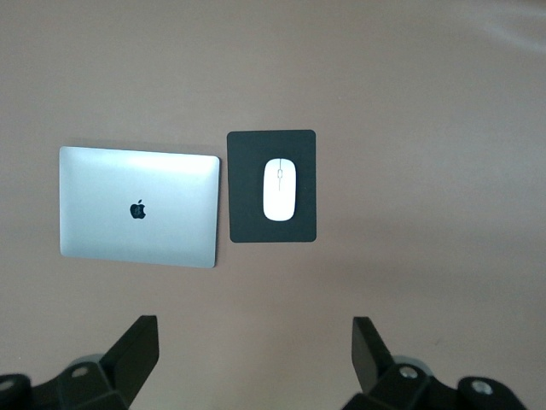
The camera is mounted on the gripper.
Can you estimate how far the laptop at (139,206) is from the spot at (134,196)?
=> About 2.1cm.
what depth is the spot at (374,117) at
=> About 60.0cm.
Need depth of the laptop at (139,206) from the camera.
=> About 62.2cm.
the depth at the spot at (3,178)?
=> About 63.0cm.
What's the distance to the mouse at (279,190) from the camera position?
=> About 60.5cm.
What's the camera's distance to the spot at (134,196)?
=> About 62.0cm.
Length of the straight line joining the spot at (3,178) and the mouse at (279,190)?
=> About 53.0cm.
